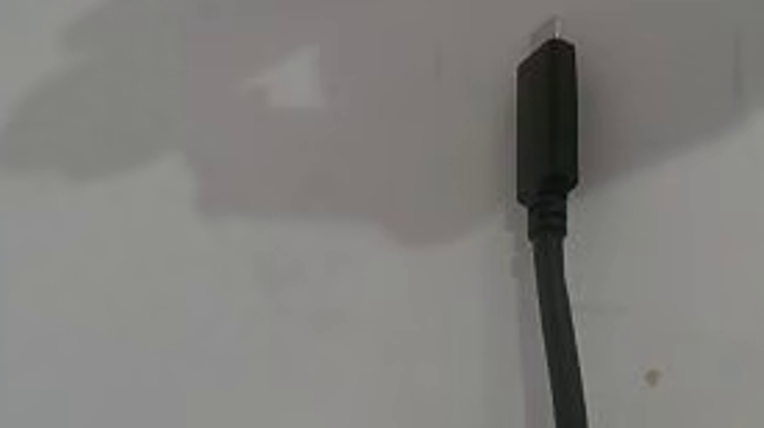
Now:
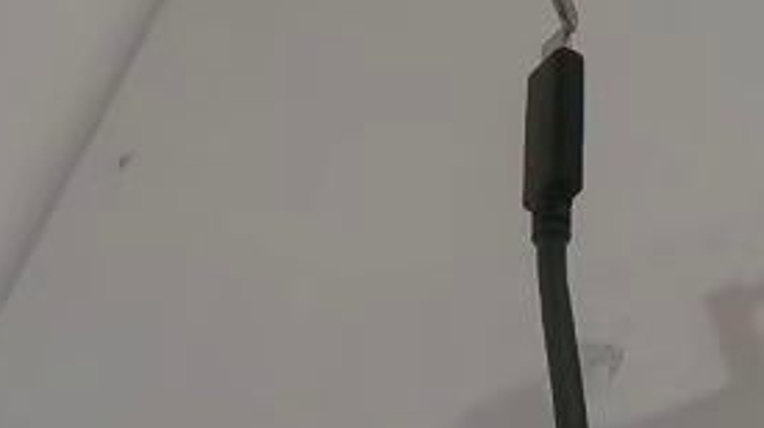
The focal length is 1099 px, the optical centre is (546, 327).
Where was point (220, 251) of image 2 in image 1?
out of view
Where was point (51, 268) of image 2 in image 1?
out of view
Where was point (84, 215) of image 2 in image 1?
out of view
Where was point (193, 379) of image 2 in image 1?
out of view
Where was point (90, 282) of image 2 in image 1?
out of view
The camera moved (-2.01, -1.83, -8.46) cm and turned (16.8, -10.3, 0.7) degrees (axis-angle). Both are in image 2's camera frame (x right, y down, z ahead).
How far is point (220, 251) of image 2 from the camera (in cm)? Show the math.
Same point in image 1: out of view, so can't triangulate
Depth: about 39.4 cm
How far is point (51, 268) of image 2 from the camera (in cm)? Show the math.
Same point in image 1: out of view, so can't triangulate
Depth: about 42.1 cm
